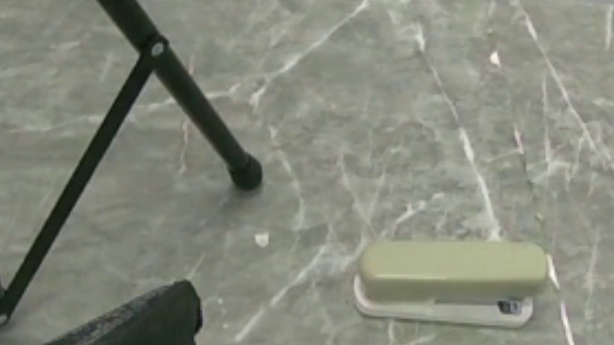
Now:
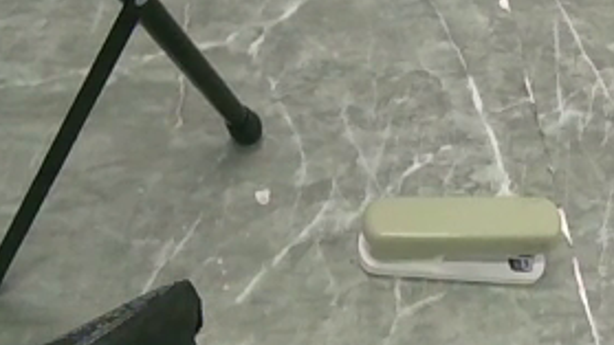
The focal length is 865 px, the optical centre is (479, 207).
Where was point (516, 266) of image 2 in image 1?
[505, 309]
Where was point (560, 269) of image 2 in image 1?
[547, 312]
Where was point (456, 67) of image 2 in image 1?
[449, 118]
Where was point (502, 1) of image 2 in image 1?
[493, 57]
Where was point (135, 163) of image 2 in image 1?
[140, 206]
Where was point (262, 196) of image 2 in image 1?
[262, 239]
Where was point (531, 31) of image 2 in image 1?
[520, 86]
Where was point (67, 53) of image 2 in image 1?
[76, 101]
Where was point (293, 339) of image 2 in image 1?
out of view
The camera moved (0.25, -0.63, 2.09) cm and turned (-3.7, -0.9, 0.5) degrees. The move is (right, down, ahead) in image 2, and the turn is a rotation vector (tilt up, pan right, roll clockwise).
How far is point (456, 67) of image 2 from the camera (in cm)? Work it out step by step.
Same point in image 1: (449, 118)
Lens distortion: small
With the camera's turn undone = (449, 118) rotated by (3.7, 0.9, -0.5) degrees = (461, 61)
Disparity in y = 61 - 67 = -6 px, too small to triangulate
Depth: about 58.3 cm
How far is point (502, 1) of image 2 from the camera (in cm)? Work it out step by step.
Same point in image 1: (493, 57)
Lens distortion: small
With the camera's turn undone = (493, 57) rotated by (3.7, 0.9, -0.5) degrees = (505, -2)
Disparity in x = 505 - 502 = 3 px, too small to triangulate
Depth: about 63.5 cm
